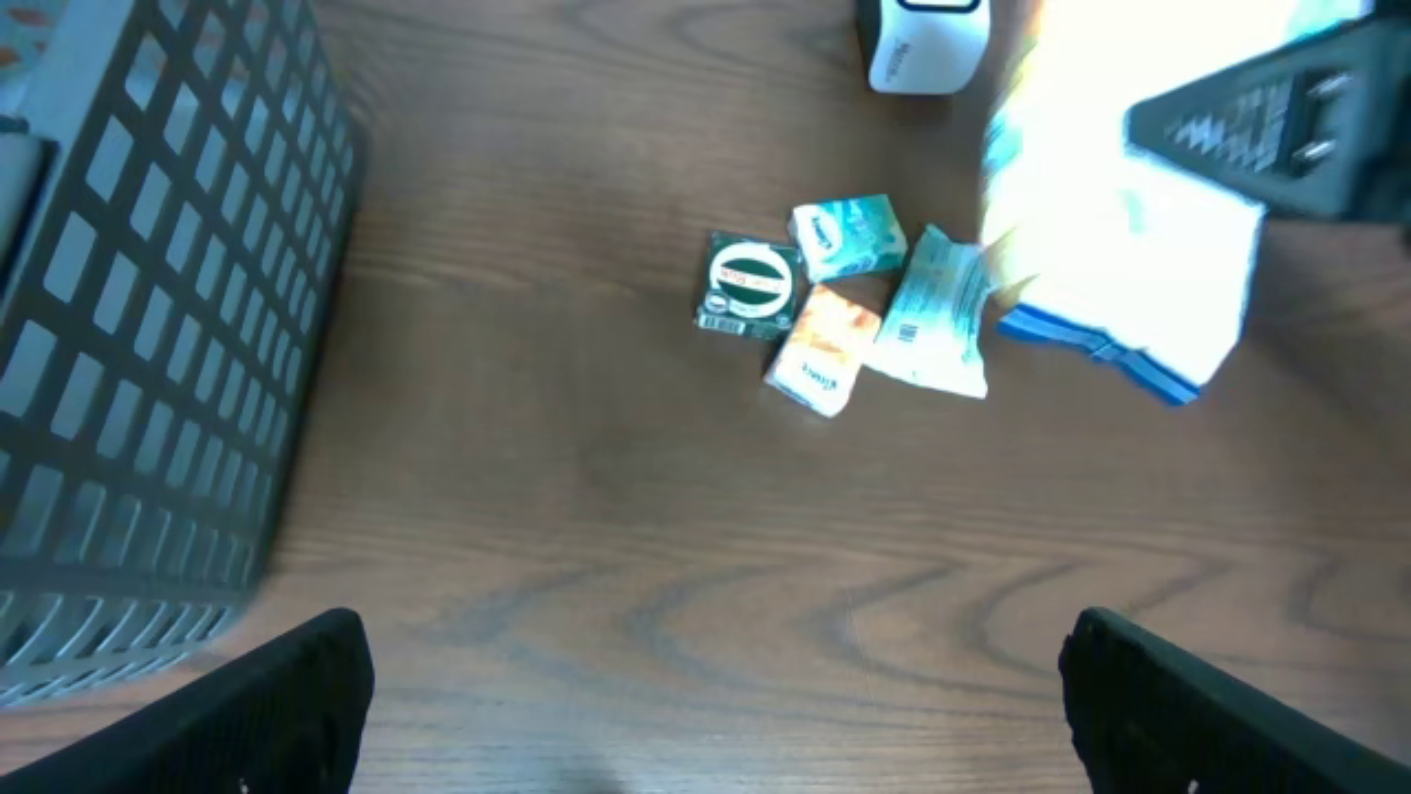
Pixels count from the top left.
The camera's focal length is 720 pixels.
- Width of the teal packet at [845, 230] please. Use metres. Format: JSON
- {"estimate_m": 0.07}
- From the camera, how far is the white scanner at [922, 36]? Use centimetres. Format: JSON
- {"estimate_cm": 54}
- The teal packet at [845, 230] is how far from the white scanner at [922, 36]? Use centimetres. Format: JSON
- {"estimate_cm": 18}
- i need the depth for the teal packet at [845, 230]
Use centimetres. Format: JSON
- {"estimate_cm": 50}
